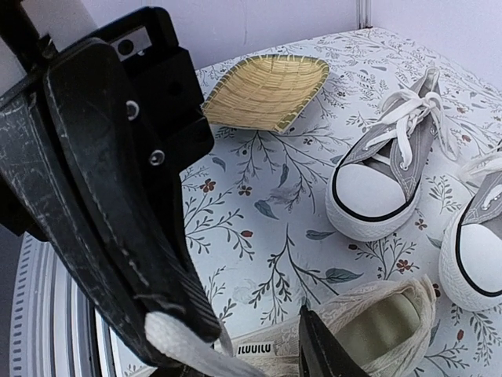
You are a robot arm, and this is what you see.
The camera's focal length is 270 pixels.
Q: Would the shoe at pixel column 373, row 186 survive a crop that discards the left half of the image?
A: yes
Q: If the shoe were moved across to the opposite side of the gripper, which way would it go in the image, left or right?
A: left
